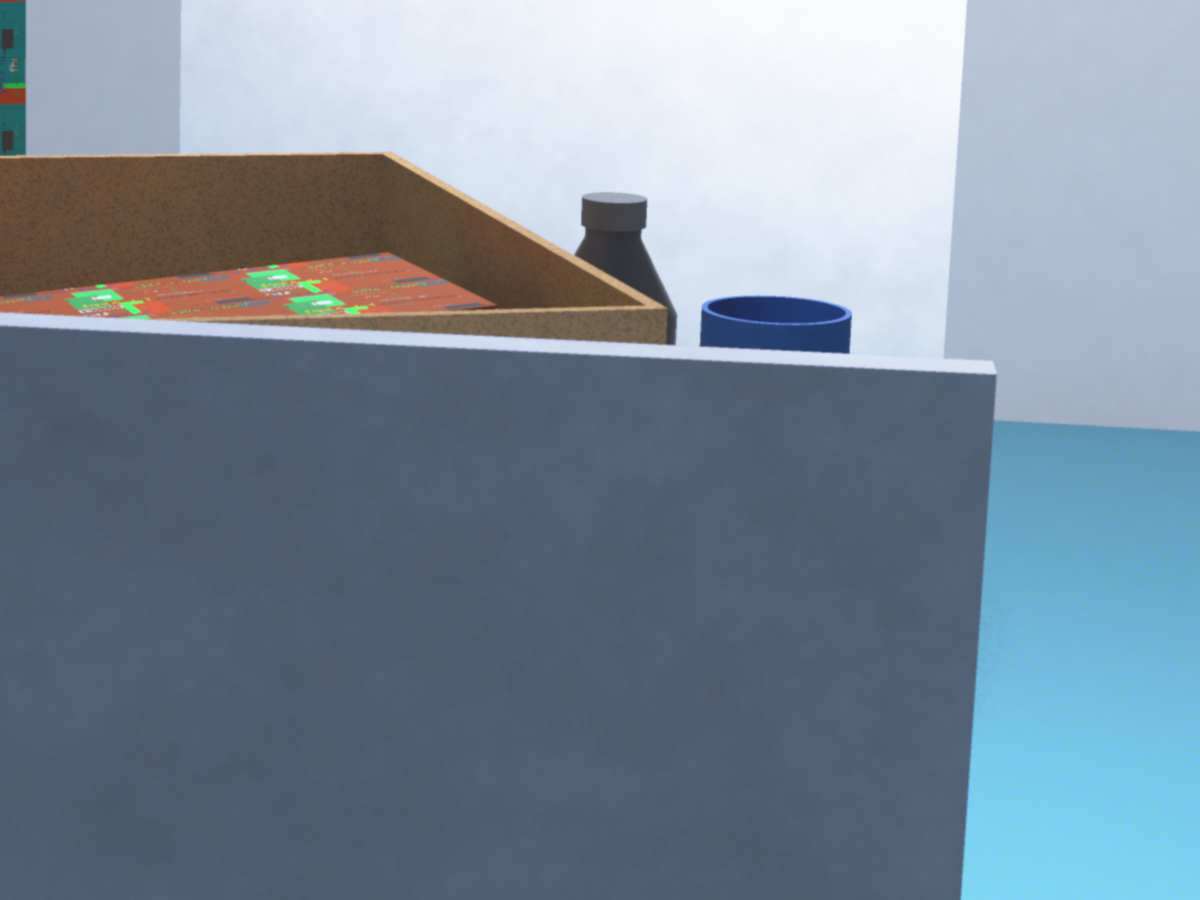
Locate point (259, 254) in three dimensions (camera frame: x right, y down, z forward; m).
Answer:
(-0.167, -0.096, 1.657)

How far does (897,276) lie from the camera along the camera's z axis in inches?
120.65

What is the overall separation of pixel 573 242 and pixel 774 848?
200.6 centimetres

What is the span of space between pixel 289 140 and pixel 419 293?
1.67 metres

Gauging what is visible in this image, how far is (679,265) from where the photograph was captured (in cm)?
307.2

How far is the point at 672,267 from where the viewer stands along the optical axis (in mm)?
3073

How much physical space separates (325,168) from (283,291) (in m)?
0.22

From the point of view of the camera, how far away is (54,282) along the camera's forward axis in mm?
1627

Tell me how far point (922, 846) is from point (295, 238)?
666mm

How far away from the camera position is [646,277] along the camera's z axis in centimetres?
153.1

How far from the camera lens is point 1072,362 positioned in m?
5.05

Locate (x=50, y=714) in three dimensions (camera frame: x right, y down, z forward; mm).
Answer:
(-178, 86, 1095)

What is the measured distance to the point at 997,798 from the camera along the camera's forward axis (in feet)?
11.14

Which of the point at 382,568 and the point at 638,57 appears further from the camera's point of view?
the point at 638,57

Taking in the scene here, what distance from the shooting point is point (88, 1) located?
16.527ft

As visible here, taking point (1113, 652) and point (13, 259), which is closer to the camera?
point (13, 259)

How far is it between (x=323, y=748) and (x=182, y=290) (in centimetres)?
42.4

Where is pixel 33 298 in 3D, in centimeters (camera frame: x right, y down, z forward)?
(-24.8, -6.6, 147.6)

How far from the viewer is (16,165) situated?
5.275 ft

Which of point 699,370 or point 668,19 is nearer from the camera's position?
point 699,370

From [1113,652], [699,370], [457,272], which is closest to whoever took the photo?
[699,370]

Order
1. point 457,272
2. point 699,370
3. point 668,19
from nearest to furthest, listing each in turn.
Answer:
point 699,370 → point 457,272 → point 668,19
